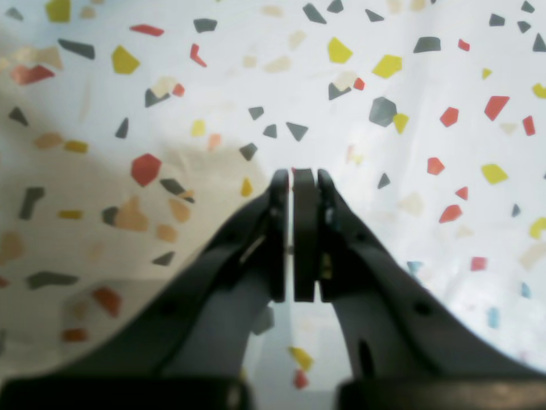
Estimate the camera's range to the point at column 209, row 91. about 146mm
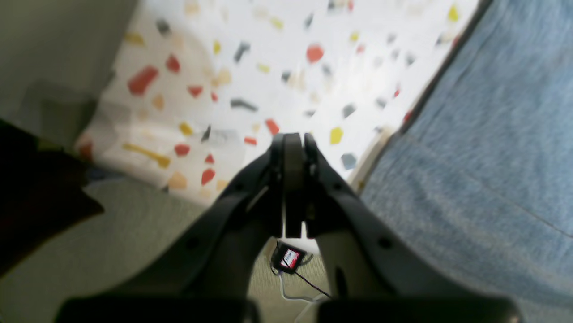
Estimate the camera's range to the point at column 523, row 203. about 218mm
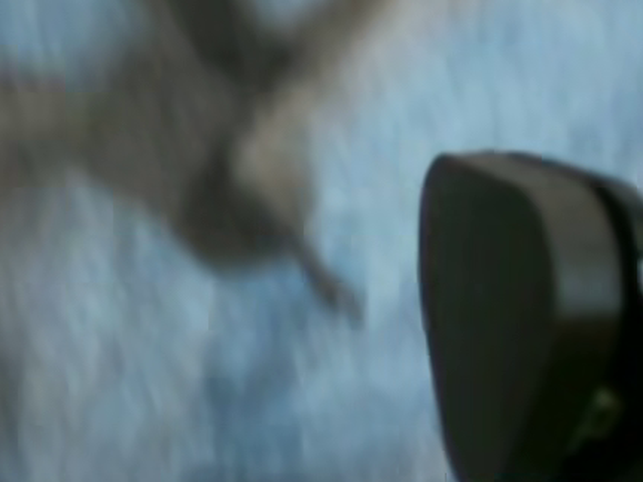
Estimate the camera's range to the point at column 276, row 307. about 198mm
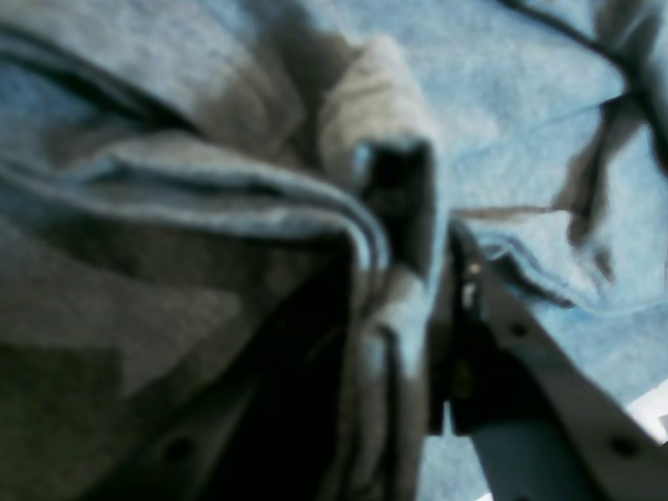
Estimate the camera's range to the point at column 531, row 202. about 190mm
